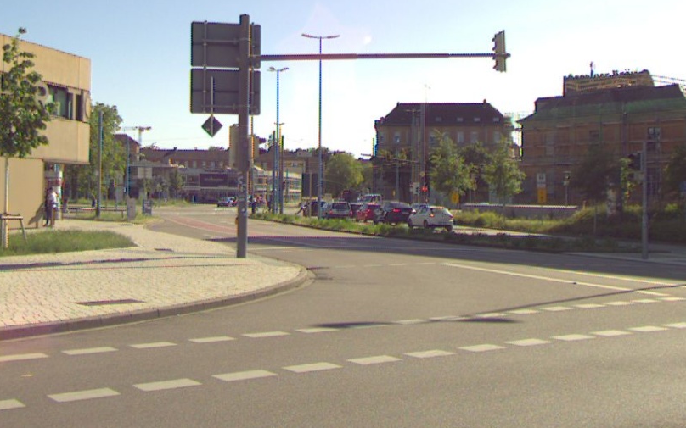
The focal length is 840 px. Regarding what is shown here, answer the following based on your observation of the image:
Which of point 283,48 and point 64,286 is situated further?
point 283,48

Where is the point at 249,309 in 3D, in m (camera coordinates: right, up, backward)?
(-1.25, -1.20, -10.98)

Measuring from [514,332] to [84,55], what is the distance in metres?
32.0

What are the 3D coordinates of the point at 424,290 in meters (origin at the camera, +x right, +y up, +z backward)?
(1.19, -1.13, -13.34)

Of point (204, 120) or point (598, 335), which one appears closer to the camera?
point (598, 335)

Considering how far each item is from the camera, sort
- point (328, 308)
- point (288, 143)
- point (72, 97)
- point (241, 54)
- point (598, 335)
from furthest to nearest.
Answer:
point (288, 143)
point (72, 97)
point (241, 54)
point (328, 308)
point (598, 335)

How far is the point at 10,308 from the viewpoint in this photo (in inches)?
388

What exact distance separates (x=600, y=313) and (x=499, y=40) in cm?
1543

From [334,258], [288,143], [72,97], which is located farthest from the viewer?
[288,143]

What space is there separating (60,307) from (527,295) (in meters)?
6.70

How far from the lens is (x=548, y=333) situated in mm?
9389

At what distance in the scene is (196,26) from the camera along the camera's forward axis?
71.5 feet

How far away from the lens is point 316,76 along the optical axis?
184 feet

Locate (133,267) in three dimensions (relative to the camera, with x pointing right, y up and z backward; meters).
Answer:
(-4.09, -1.01, -15.96)

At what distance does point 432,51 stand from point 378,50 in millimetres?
1659

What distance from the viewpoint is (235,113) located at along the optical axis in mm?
21783

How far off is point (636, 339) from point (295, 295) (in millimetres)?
5048

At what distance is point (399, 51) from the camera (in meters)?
23.8

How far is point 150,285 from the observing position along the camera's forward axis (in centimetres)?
1259

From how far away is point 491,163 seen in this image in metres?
63.2

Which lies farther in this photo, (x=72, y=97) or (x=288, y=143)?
(x=288, y=143)

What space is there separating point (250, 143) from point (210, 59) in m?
2.41

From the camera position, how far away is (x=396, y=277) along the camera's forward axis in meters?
15.5
